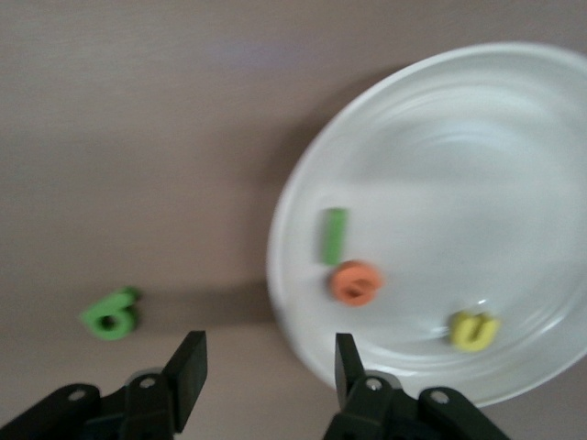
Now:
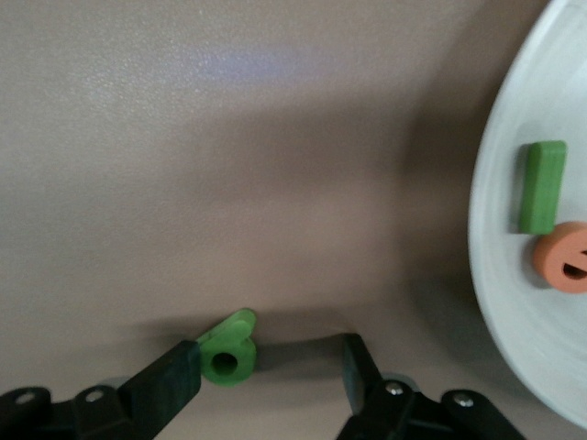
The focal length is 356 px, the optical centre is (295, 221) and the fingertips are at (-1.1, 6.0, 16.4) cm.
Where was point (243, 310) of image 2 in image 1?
[126, 287]
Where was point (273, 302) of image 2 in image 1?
[152, 282]
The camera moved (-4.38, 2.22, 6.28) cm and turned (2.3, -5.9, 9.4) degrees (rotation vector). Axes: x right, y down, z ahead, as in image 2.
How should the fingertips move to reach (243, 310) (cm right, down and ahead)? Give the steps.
In image 1: (126, 287)
Lens distortion: small
Corrected for the turn = (126, 287) rotated by (-2.3, 5.9, -9.4) degrees = (181, 322)
Disparity in x = 181 - 243 = -62 px
Pixels from centre = 181 - 295 = -114 px
Depth = (focal length * move right - pixels from centre * move ahead) / disparity = (356 * (-4.38) - (-114) * 6.28) / (-62) = (-1559.28 - (-715.92)) / (-62) = -843.36 / (-62) = 13.6 cm
Right of the camera = (x - centre x) * depth / focal length = (243 - 295) * 13.6 / 356 = -2.0 cm
Down from the camera = (y - centre y) * depth / focal length = (310 - 221) * 13.6 / 356 = 3.4 cm
Offset = (right, down, depth) - fingertips = (-2.0, 3.4, 13.6) - (-1.1, 6.0, 16.4) = (-0.9, -2.6, -2.8) cm
Between the fingers? no
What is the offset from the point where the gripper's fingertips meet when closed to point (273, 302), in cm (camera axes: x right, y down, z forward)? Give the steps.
In image 1: (152, 282)
Lens distortion: small
Corrected for the turn = (152, 282) rotated by (-2.3, 5.9, -9.4) degrees = (204, 314)
Disparity in x = 204 - 273 = -69 px
Pixels from centre = 204 - 295 = -91 px
Depth = (focal length * move right - pixels from centre * move ahead) / disparity = (356 * (-4.38) - (-91) * 6.28) / (-69) = (-1559.28 - (-571.48)) / (-69) = -987.8 / (-69) = 14.3 cm
Right of the camera = (x - centre x) * depth / focal length = (273 - 295) * 14.3 / 356 = -0.9 cm
Down from the camera = (y - centre y) * depth / focal length = (302 - 221) * 14.3 / 356 = 3.3 cm
Offset = (right, down, depth) - fingertips = (-0.9, 3.3, 14.3) - (-1.1, 6.0, 16.4) = (0.2, -2.7, -2.1) cm
Between the fingers? no
